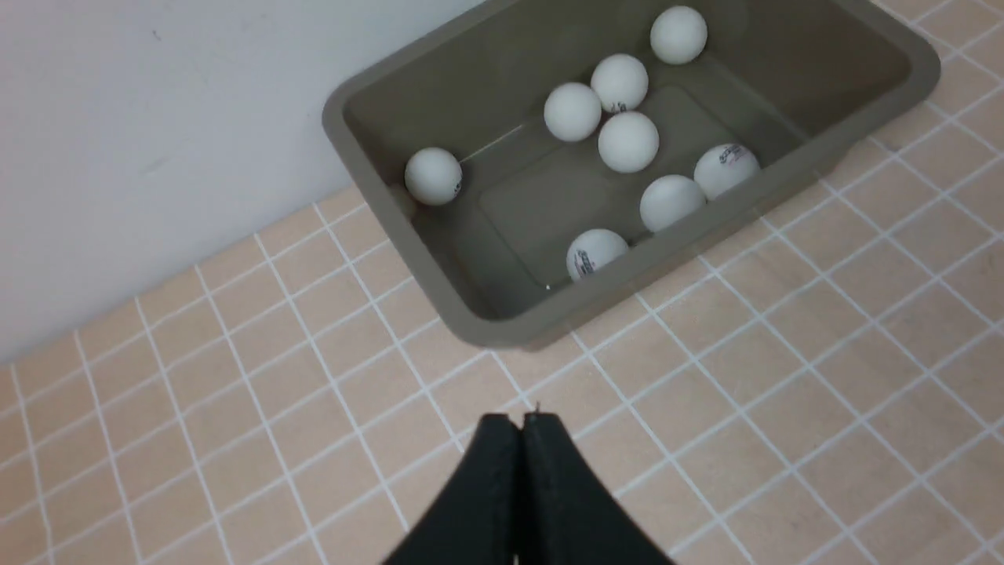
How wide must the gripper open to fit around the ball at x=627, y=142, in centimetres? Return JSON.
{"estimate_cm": 4.0}
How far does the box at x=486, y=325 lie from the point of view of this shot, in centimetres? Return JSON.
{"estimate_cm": 34.3}
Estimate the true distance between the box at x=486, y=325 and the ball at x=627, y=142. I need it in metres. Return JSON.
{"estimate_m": 0.189}
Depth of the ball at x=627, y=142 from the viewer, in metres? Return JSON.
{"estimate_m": 0.464}
